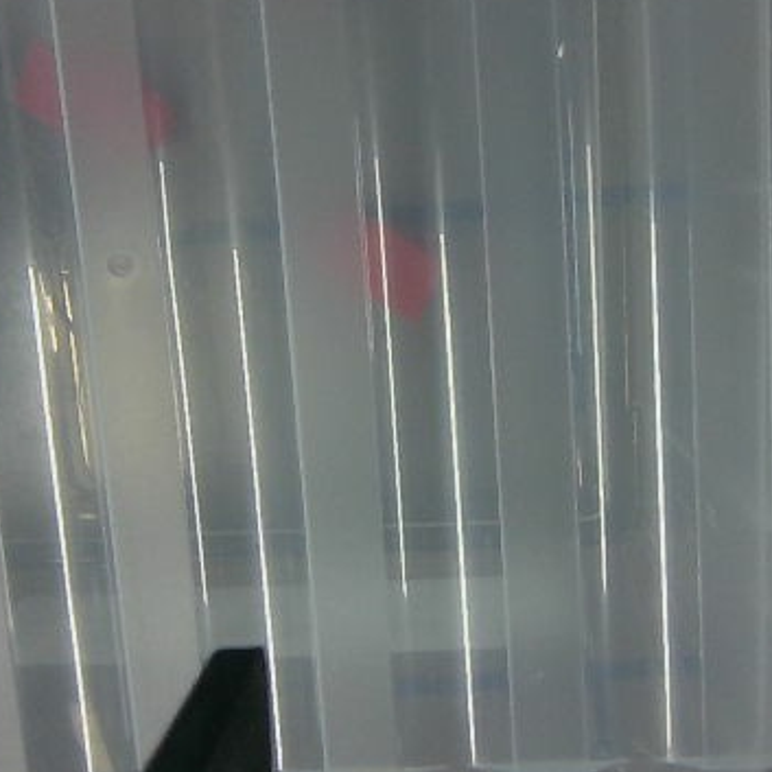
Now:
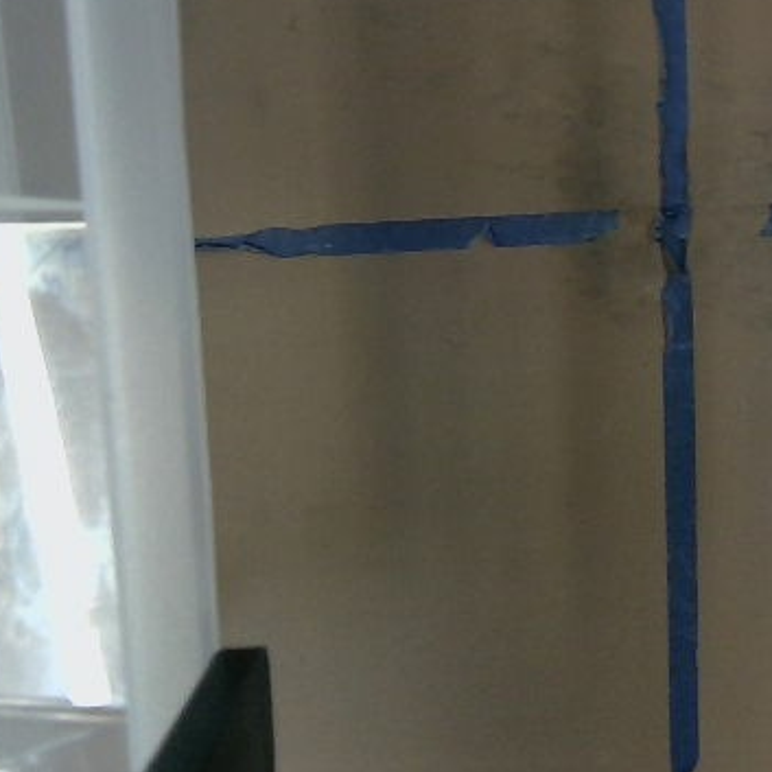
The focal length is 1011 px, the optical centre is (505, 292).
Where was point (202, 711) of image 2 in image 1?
on the gripper
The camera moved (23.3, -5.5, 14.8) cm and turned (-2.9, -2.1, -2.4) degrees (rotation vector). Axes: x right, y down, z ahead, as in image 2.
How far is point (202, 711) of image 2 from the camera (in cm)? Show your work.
Same point in image 1: it moves with the camera, so can't triangulate
Estimated depth ≈ 12.5 cm
